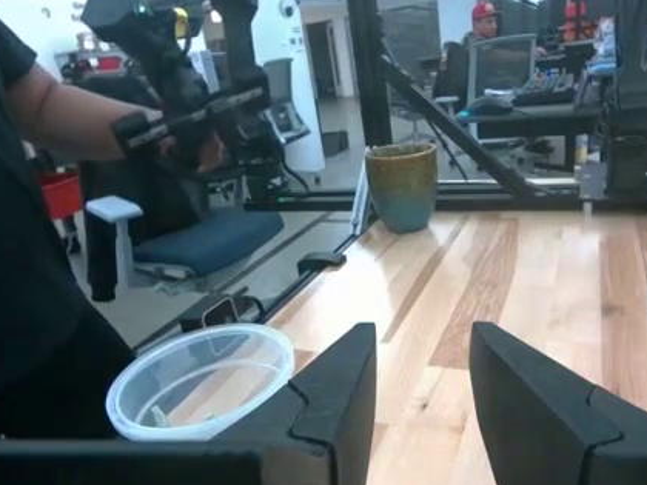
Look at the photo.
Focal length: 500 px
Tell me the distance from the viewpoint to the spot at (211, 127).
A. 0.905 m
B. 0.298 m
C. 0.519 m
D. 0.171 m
C
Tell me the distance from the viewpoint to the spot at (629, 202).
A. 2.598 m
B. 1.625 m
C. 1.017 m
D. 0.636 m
D
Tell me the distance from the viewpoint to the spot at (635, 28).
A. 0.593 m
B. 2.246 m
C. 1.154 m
A
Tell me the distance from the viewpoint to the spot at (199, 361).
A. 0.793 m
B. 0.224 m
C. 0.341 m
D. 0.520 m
C
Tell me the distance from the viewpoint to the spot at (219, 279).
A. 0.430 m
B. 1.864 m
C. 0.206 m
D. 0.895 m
B
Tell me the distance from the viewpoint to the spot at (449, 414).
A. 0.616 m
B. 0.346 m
B
